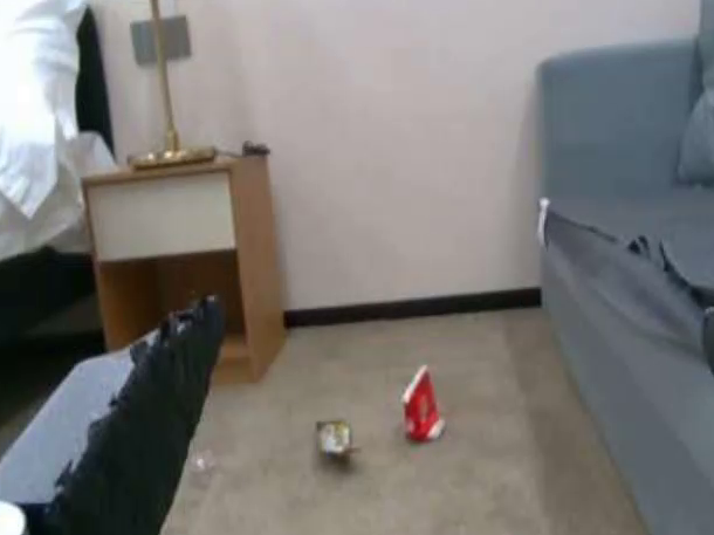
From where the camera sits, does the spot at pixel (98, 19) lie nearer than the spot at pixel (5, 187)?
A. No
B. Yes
A
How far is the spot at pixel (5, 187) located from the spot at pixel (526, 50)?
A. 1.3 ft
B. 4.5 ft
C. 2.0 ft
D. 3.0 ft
B
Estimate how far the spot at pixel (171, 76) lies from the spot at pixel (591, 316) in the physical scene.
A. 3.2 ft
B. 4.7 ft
B
